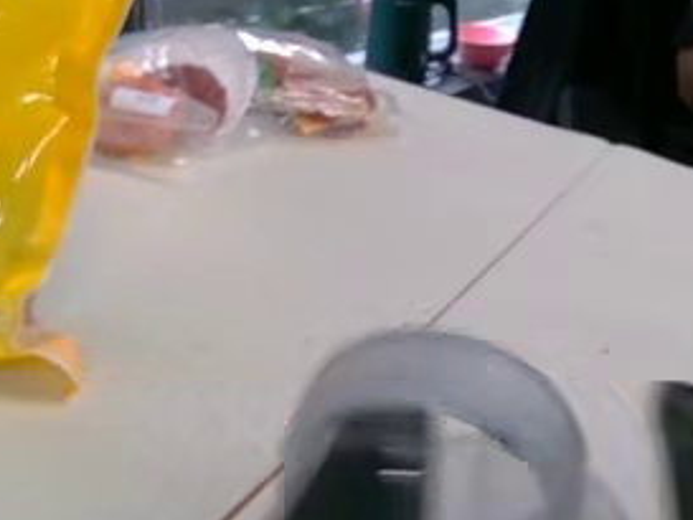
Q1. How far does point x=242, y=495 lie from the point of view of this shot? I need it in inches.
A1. 15.5in

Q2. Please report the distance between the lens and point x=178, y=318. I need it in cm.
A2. 49.4cm

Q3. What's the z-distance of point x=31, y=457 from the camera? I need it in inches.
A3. 15.8in

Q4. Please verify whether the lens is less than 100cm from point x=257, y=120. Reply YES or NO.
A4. YES

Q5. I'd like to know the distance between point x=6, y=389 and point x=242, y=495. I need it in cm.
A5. 11.7cm

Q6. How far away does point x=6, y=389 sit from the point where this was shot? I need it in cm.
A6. 43.6cm

